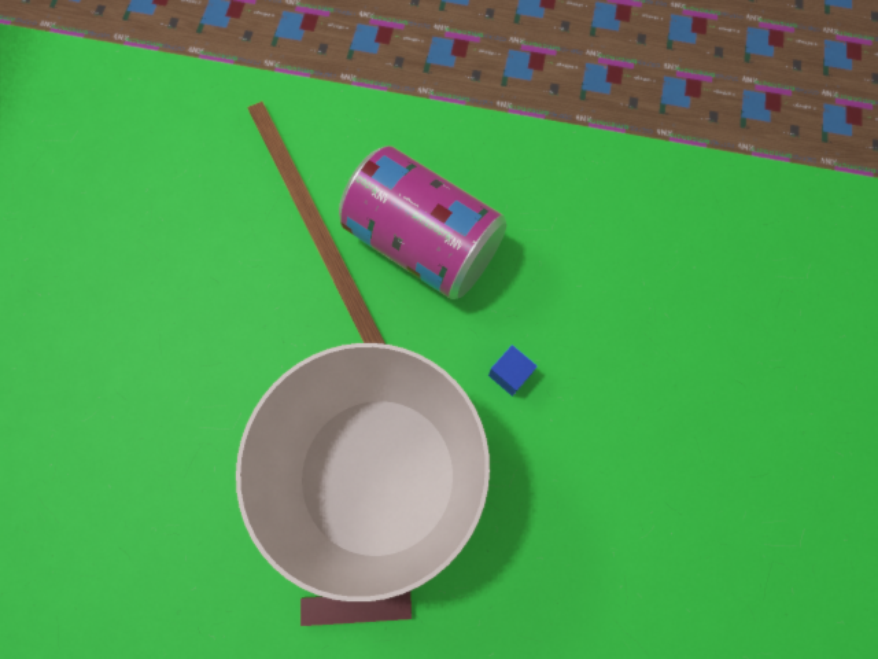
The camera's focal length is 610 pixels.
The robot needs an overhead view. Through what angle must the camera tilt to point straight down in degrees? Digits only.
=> 17
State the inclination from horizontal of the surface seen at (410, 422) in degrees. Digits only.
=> 0
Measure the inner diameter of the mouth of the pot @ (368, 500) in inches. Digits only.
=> 5.6
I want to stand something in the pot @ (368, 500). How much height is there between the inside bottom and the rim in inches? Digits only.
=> 3.8
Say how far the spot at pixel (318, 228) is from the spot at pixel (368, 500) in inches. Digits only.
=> 8.6
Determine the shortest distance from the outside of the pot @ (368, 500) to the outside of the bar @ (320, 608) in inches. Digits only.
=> 0.7
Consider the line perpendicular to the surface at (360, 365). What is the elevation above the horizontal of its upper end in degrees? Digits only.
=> 7
